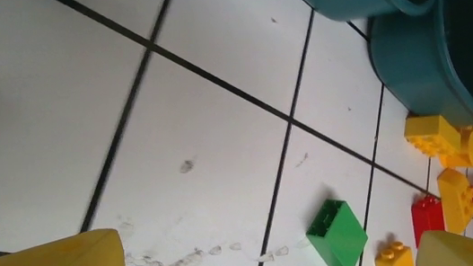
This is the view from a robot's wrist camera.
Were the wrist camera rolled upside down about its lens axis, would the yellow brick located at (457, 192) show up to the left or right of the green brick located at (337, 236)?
left
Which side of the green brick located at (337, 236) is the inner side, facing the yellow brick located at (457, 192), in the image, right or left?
right
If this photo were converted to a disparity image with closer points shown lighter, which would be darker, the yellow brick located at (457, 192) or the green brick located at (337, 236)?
the yellow brick
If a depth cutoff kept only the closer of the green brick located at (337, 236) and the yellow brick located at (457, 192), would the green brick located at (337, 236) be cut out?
no
